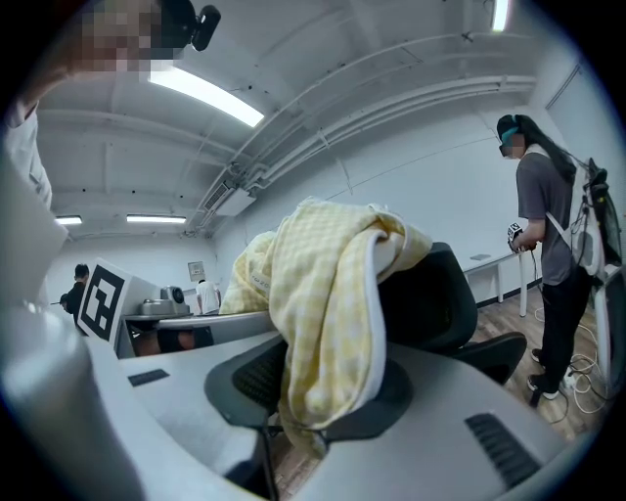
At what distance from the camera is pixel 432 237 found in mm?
1481

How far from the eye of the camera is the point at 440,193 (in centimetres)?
138.2

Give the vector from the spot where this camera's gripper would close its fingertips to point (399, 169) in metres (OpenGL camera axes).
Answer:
(1.122, 1.159, -1.495)

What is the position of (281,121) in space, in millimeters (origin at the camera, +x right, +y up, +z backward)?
(-503, 2058, -1794)

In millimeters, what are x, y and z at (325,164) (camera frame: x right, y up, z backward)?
(181, 1419, -2108)

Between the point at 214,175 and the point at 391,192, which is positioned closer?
the point at 391,192

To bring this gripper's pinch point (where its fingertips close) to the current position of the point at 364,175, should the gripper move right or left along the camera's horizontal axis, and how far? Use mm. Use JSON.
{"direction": "right", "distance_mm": 707}

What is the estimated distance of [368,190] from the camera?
183.3 cm

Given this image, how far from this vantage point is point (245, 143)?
1.488 m

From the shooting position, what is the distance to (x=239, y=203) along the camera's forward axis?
259.8 cm

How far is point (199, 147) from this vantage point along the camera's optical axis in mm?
1600

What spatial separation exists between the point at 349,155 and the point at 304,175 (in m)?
0.805

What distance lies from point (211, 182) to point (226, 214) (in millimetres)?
737

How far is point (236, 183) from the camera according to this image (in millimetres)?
2323

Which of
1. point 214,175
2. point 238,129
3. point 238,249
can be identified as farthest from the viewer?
point 238,249

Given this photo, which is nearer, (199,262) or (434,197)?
(434,197)

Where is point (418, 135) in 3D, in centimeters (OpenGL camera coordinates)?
(140.2, 160.4, -140.6)

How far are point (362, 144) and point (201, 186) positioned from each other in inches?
120.23

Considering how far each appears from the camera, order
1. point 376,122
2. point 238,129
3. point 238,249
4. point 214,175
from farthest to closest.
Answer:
point 238,249, point 214,175, point 238,129, point 376,122

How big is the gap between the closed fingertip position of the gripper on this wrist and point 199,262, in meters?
4.663

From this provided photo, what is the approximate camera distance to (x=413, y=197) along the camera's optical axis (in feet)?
5.113

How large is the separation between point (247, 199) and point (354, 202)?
6.447ft

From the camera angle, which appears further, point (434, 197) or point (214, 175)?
point (214, 175)

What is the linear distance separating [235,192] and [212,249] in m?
2.533

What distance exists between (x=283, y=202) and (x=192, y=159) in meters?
1.658

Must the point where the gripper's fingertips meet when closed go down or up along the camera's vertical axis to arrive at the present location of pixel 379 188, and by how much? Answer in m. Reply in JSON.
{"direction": "up", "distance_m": 0.932}

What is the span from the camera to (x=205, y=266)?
3.656 meters
